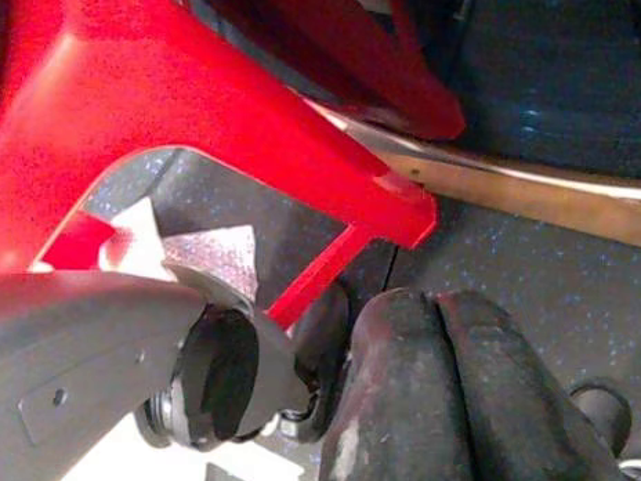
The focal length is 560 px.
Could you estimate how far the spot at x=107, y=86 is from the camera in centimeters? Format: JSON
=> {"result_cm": 25.5}
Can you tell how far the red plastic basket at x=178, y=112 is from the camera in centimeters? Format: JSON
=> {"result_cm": 28.8}
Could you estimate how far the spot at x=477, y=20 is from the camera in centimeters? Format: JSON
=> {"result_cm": 62.8}
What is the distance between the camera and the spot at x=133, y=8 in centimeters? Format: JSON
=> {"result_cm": 24.7}
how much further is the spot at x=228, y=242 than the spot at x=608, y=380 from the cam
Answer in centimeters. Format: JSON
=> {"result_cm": 15.3}
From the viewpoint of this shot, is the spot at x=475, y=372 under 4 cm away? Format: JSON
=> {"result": false}
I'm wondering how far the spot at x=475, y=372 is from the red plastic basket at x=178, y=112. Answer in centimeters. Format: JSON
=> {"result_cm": 25.5}
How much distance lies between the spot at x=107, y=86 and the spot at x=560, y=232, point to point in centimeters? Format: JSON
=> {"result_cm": 50.8}
